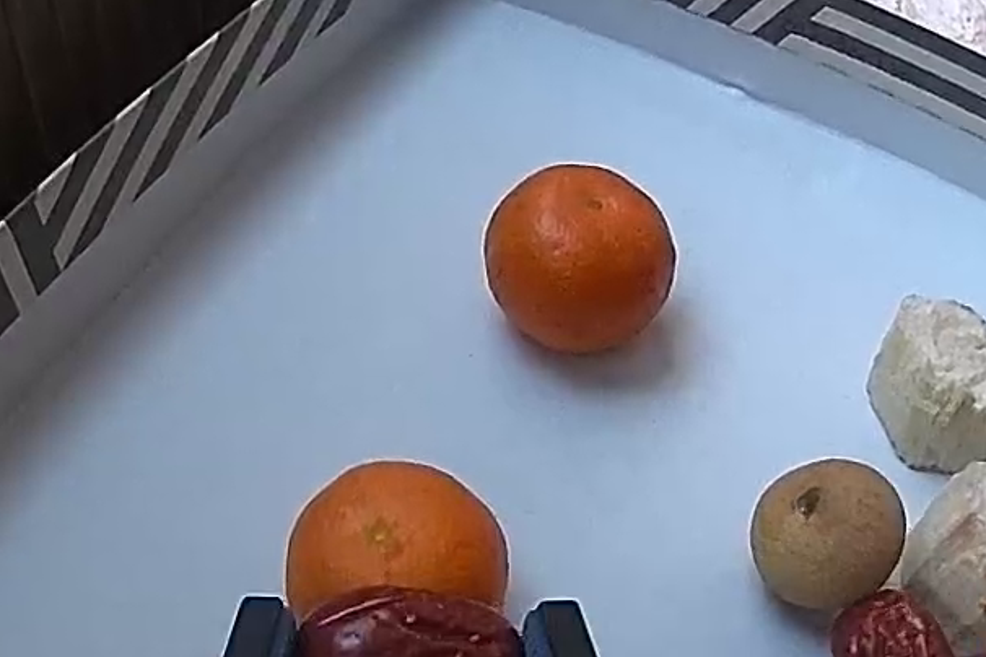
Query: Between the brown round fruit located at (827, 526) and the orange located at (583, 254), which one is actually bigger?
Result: The orange
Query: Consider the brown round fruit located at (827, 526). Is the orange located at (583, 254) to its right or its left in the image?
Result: Left
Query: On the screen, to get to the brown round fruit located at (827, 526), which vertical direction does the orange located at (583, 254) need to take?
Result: Down
